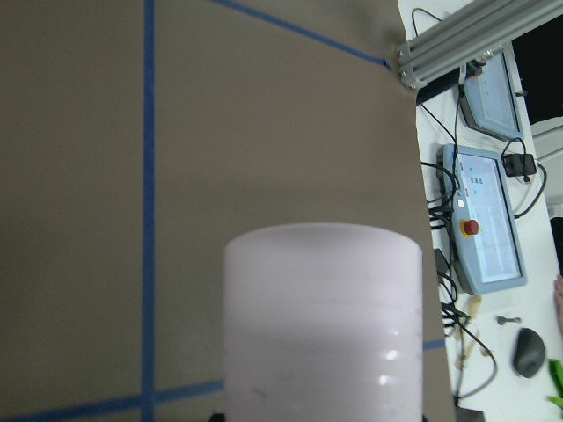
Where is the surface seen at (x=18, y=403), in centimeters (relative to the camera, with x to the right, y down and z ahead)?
(-17.5, 12.8, 26.8)

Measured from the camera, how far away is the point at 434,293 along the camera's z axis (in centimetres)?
55.1

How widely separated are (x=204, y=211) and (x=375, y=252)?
26.6 centimetres

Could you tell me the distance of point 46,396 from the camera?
277mm

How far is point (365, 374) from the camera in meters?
0.12

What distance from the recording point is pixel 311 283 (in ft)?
0.41

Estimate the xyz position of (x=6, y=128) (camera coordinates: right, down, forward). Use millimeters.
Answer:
(-202, -59, 297)

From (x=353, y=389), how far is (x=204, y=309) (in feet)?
0.83

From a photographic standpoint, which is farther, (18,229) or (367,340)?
(18,229)

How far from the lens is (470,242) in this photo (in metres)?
0.76

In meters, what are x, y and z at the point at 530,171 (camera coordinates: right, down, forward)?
(0.618, -0.095, 1.015)

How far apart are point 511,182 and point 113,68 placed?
0.95m

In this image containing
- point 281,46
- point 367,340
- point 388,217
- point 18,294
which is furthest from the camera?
point 388,217

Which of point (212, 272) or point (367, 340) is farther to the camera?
point (212, 272)

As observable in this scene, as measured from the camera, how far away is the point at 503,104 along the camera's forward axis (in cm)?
99.3

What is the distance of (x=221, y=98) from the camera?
0.41 m

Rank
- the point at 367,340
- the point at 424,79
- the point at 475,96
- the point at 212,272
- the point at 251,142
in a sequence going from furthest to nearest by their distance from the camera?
the point at 475,96 → the point at 424,79 → the point at 251,142 → the point at 212,272 → the point at 367,340

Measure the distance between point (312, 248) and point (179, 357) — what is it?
25.2 centimetres

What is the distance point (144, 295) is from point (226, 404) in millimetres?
204

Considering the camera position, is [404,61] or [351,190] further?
[404,61]

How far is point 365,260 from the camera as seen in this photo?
0.421 ft

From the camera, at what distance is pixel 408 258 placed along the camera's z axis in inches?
5.56

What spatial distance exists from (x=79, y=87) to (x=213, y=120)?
12.1cm
